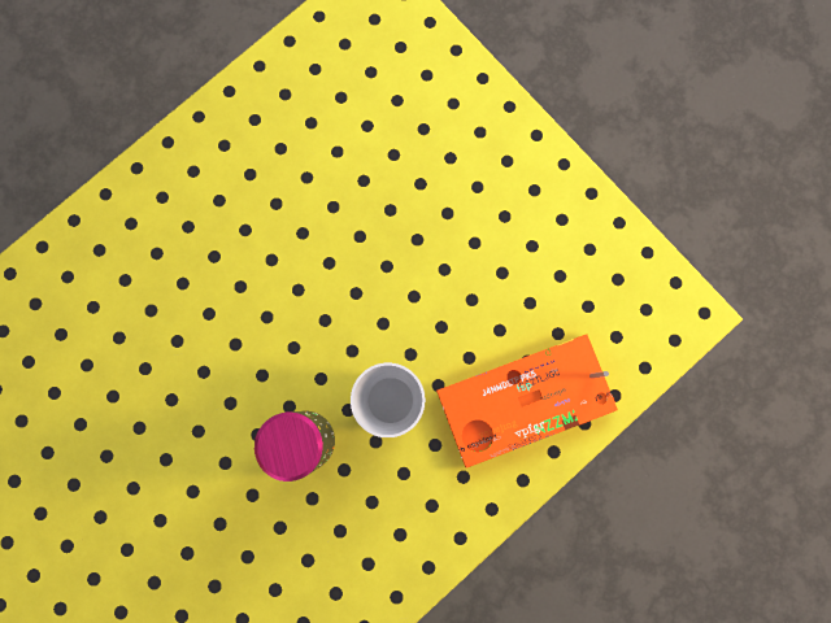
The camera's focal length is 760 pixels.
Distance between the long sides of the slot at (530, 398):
1.1cm
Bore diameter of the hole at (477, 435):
3.5cm
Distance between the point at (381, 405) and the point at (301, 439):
14.0cm
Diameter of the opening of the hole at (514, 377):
1.6cm
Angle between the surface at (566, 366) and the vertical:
90°
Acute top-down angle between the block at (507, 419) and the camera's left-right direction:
21°
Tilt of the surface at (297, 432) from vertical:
90°
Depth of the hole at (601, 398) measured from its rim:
0.5cm
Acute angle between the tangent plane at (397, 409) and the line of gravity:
90°
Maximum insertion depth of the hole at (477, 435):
1.1cm
